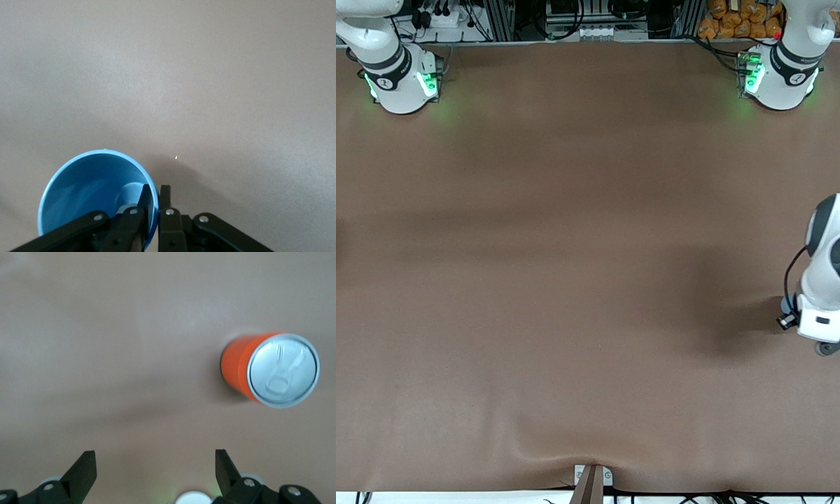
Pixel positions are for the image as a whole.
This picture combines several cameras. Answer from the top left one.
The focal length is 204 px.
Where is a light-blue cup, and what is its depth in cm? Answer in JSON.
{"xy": [89, 194], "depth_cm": 17.2}
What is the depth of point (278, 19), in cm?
21.6
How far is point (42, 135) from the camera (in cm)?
25.9
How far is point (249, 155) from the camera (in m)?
0.223
